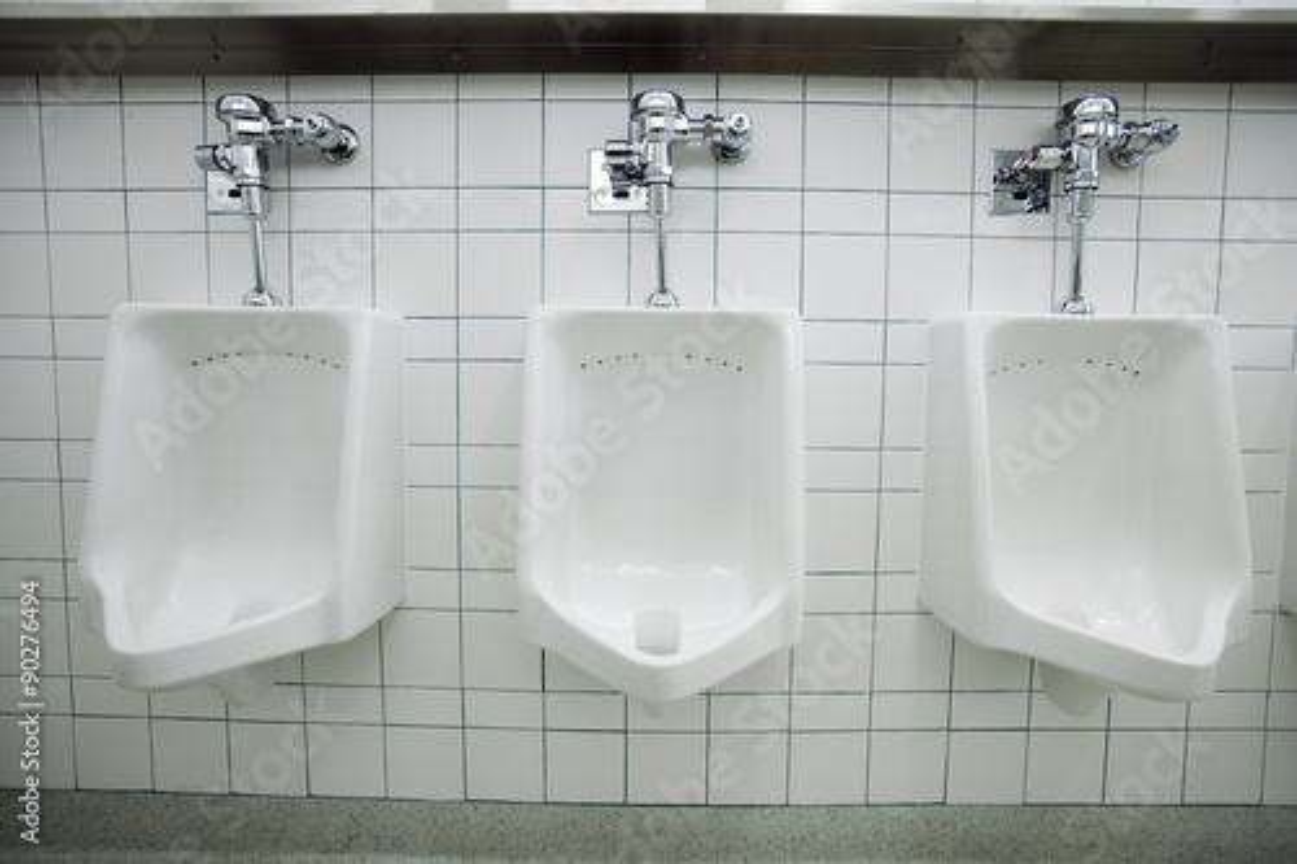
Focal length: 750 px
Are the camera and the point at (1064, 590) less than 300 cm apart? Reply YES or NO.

YES.

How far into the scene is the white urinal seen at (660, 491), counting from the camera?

I'd estimate 125 cm.

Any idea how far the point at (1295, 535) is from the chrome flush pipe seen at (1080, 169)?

Roughly 74 cm.

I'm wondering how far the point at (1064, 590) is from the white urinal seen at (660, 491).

Best guess: 70 cm.

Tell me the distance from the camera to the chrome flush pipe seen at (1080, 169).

119 cm.

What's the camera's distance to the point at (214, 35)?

124 cm.

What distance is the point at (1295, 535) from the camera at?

Approximately 129 cm.

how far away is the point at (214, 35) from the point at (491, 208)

Estimated: 53 cm.

